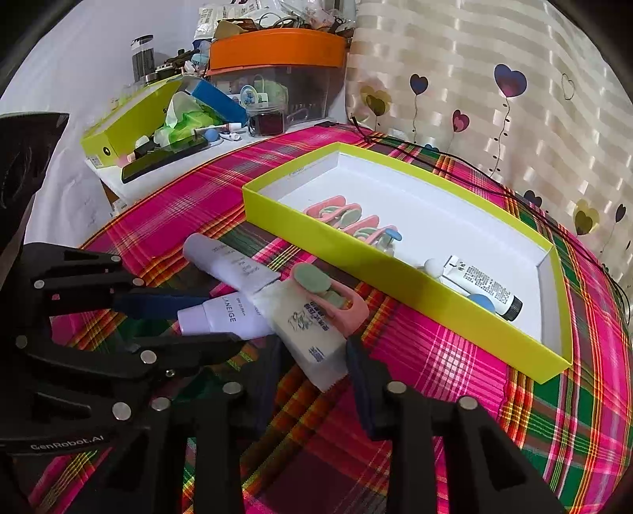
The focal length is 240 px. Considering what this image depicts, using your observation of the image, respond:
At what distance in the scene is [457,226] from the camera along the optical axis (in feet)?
0.71

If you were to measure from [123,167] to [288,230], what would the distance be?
1.264 ft

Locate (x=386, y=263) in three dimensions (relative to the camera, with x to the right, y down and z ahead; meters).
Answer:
(0.043, -0.008, 0.140)

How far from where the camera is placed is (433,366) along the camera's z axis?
0.12 meters

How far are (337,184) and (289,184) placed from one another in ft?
0.18

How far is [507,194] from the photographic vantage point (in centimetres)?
28.4

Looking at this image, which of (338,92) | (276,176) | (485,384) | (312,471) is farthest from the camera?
(338,92)

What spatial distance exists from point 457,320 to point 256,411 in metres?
0.12

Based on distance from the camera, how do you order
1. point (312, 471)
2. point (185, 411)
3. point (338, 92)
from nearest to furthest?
point (185, 411) < point (312, 471) < point (338, 92)

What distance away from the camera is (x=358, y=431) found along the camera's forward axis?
0.10 meters

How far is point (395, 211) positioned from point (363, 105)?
0.34 meters

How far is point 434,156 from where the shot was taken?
0.37 meters

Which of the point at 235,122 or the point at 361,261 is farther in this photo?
the point at 235,122

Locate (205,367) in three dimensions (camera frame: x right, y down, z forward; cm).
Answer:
(-6.1, 5.0, 12.1)

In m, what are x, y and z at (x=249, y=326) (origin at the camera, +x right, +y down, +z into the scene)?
(-0.034, 0.026, 0.124)

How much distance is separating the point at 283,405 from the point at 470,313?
0.381ft

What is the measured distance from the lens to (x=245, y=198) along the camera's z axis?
0.606 feet

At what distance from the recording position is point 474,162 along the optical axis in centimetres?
36.8

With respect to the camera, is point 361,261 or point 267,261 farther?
point 267,261

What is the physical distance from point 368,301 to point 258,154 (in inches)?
10.69

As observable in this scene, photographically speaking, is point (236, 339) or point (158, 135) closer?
point (236, 339)

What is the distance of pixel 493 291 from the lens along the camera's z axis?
0.458 feet

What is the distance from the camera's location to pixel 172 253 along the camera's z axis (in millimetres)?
178
